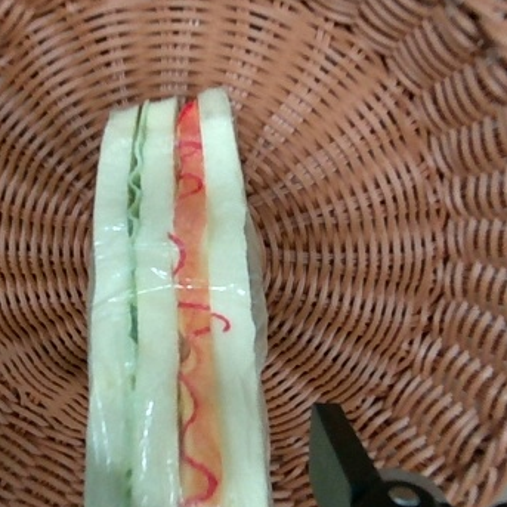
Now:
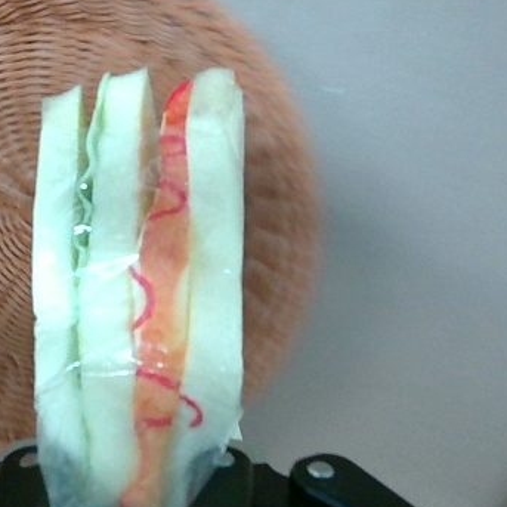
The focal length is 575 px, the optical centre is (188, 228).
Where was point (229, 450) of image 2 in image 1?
on the gripper
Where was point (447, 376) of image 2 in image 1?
out of view
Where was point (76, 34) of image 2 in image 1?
[245, 6]
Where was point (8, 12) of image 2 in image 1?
out of view
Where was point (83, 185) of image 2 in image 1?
moved
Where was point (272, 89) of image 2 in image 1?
out of view
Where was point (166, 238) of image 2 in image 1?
moved
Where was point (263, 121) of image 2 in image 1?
out of view
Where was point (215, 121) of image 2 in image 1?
moved
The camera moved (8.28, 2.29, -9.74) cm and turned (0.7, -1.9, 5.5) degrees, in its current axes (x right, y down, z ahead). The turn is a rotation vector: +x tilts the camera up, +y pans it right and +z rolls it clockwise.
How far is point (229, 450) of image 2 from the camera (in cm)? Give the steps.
In image 1: it moves with the camera, so can't triangulate
Depth by eye: about 11.7 cm
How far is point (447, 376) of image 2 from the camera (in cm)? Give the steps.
In image 1: out of view, so can't triangulate
Depth by eye: about 36.1 cm
